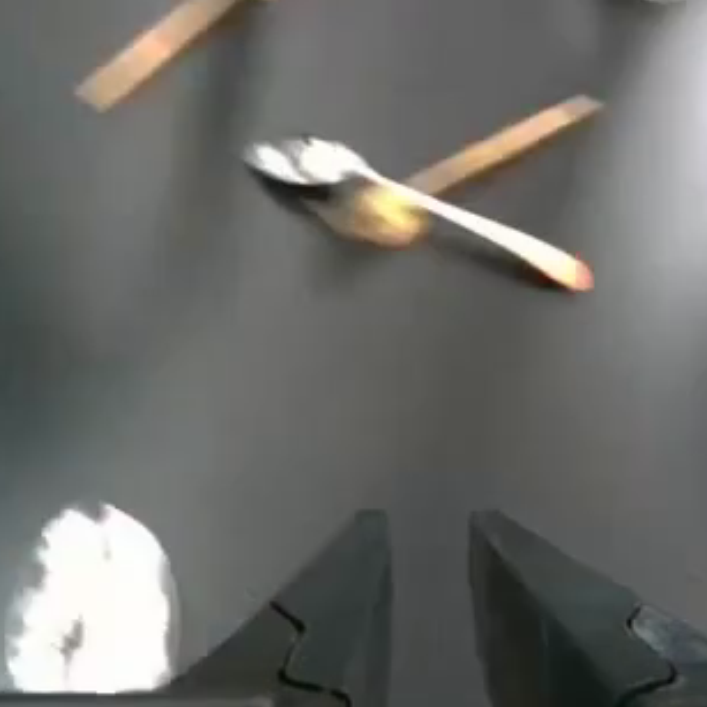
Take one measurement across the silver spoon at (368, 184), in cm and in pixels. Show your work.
Physical size ~ 16.9 cm
Edges: (253, 143), (580, 261)
Size in the image = sqrt((580 - 253)**2 + (261 - 143)**2) = 348 px
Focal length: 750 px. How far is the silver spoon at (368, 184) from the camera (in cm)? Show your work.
Distance = focal length * physical size / size in the image = 750 * 16.9 / 348 = 36.4 cm
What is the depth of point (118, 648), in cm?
22.7
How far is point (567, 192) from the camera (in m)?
0.39
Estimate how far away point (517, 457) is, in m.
0.30
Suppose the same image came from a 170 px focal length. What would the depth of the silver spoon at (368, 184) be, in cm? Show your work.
Distance = focal length * physical size / size in the image = 170 * 16.9 / 348 = 8.3 cm
